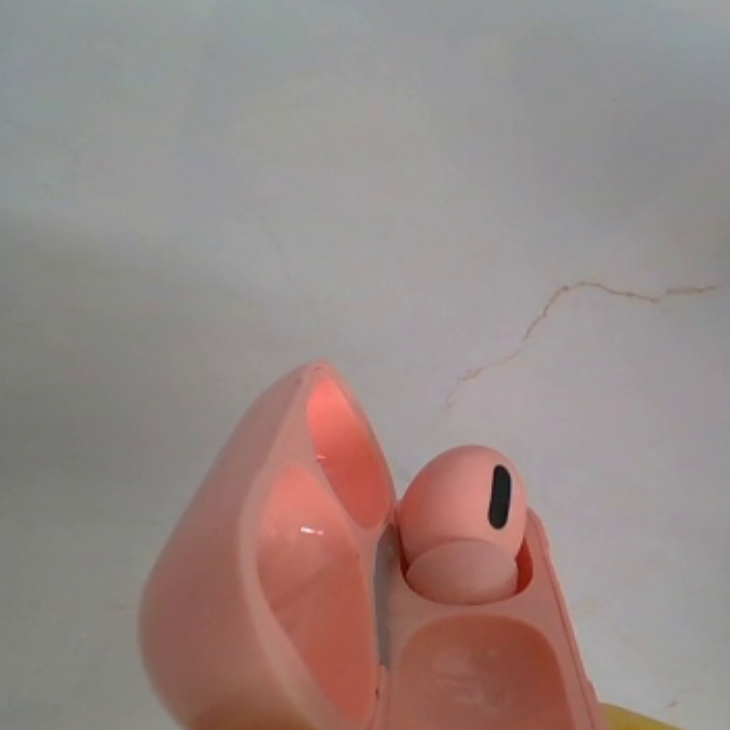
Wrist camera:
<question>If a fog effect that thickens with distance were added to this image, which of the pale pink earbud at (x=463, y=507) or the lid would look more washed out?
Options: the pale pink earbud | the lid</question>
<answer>the pale pink earbud</answer>
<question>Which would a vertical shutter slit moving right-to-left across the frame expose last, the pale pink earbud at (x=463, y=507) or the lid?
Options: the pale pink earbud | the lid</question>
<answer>the lid</answer>
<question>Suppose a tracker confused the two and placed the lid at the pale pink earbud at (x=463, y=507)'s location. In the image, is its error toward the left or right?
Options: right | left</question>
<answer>right</answer>
